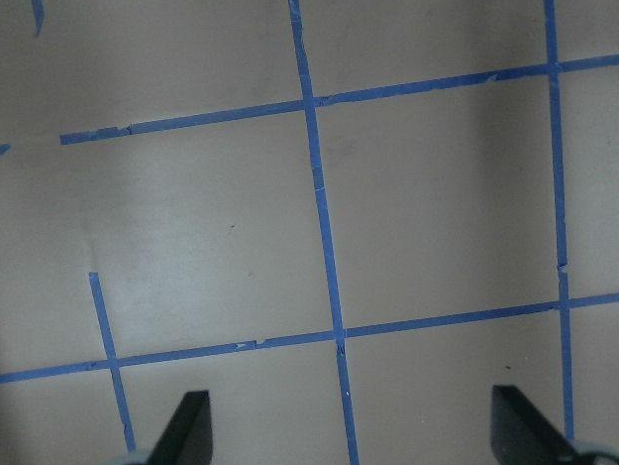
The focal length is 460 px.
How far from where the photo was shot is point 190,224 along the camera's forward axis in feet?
1.552

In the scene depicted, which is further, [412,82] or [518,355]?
[518,355]

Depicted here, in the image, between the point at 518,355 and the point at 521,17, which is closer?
the point at 521,17

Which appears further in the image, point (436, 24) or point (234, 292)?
point (234, 292)

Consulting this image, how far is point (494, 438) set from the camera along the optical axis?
0.469 feet

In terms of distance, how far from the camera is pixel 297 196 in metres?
0.467

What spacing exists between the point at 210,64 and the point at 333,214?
0.618 feet

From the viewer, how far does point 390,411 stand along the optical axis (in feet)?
1.660

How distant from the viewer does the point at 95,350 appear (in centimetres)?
49.8

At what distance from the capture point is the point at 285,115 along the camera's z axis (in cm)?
45.3

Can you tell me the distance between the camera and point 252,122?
0.455 meters

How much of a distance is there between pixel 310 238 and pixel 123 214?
19.3 cm

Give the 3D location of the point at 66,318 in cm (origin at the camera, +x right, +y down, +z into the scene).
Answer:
(-25.8, 9.2, 49.2)

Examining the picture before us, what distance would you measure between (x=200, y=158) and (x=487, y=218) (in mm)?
296

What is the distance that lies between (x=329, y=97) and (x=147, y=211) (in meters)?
0.216

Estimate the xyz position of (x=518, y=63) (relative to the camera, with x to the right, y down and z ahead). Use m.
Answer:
(0.201, -0.162, 0.440)

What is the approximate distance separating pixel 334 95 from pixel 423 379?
313 mm

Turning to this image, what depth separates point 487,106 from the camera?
448 millimetres

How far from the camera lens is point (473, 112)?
449 millimetres

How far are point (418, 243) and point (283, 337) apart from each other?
6.82 inches

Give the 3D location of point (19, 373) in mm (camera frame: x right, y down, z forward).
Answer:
(-317, 154, 504)
